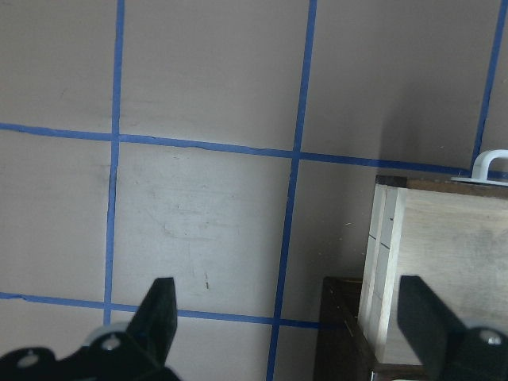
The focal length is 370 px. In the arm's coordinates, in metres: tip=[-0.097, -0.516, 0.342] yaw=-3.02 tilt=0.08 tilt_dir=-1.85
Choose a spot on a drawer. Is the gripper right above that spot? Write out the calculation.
Drawer: pixel (444, 262)
Where the gripper would land: (267, 183)
Offset right in the picture ≈ 0.181 m
Offset up in the picture ≈ -0.069 m
Picture right, in the arm's axes = (cos(yaw), sin(yaw)) = (cos(-3.02), sin(-3.02)) = (-0.993, -0.121)
Picture up, in the arm's axes = (-sin(yaw), cos(yaw)) = (0.121, -0.993)
Move = offset right * picture right + offset up * picture up = 0.181 * (-0.993, -0.121) + (-0.069) * (0.121, -0.993) = (-0.188, 0.047) m
New position = tip + move = (-0.097, -0.516) + (-0.188, 0.047) = (-0.285, -0.469) m
Length of the move = sqrt((-0.188)^2 + 0.047^2) = 0.194 m
Lined up (within 0.02 m)? 0.194 >= 0.02, so no
